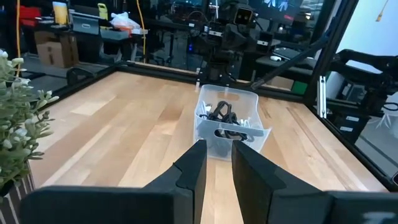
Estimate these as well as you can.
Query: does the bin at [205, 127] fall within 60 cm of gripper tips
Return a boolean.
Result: true
